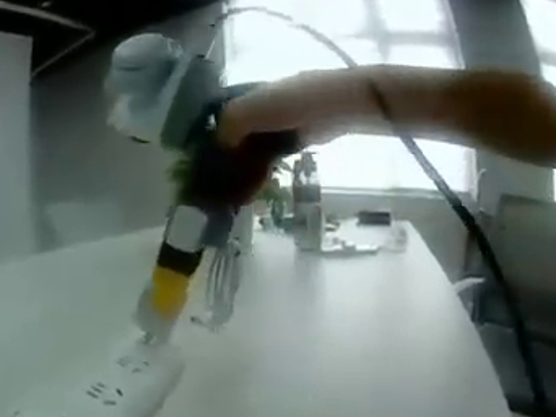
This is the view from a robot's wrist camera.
### depth from camera for the tabletop near (x=350, y=339)
(in centimeters)
30.1

### depth from camera for the point at (x=52, y=122)
(in centimeters)
285.0

### depth from camera for the point at (x=412, y=166)
(in centimeters)
211.7

